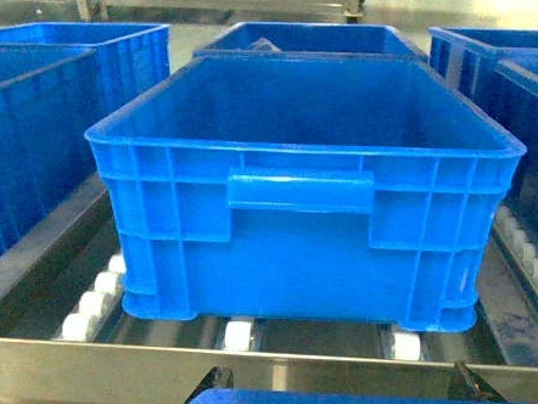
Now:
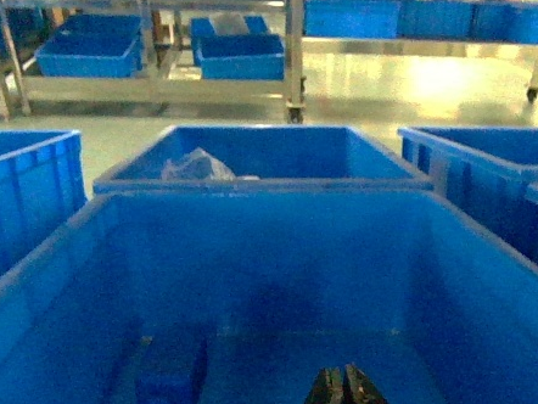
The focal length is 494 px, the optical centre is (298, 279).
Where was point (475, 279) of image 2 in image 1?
[431, 107]
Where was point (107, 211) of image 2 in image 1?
[202, 67]
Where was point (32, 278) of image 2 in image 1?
[174, 84]
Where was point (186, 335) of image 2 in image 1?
hidden
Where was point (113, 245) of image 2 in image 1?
[207, 90]
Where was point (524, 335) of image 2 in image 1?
[443, 128]
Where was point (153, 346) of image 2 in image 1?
hidden
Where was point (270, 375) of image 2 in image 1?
hidden
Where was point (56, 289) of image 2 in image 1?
[183, 98]
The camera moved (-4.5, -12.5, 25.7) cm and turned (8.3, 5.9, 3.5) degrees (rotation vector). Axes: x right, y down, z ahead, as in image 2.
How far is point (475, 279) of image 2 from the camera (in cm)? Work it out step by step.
In image 1: (431, 107)
Lens distortion: small
With the camera's turn undone = (431, 107) rotated by (-8.3, -5.9, -3.5) degrees = (366, 181)
Disparity in x = 366 - 475 = -109 px
Pixels from centre = 366 - 298 = 68 px
Depth = (focal length * move right - pixels from centre * move ahead) / disparity = (494 * (-4.5) - 68 * 25.7) / (-109) = (-2223 - 1747.6) / (-109) = -3970.6 / (-109) = 36.4 cm
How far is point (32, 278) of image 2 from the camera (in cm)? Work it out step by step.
In image 1: (174, 84)
Lens distortion: small
With the camera's turn undone = (174, 84) rotated by (-8.3, -5.9, -3.5) degrees = (116, 167)
Disparity in y = 167 - 278 = -111 px
Pixels from centre = 167 - 279 = -112 px
Depth = (focal length * move down - pixels from centre * move ahead) / disparity = (494 * (-12.5) - (-112) * 25.7) / (-111) = (-6175 - (-2878.4)) / (-111) = -3296.6 / (-111) = 29.7 cm
